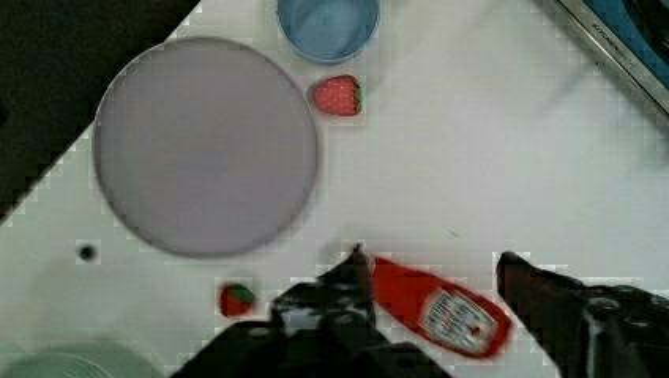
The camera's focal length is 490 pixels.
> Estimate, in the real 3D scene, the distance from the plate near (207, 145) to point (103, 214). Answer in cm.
Straight line: 16 centimeters.
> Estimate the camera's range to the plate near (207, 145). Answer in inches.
The depth is 21 inches.
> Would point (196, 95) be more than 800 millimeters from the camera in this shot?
Nope.
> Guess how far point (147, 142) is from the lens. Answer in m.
Looks like 0.54 meters.
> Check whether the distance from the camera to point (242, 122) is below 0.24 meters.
Nope.
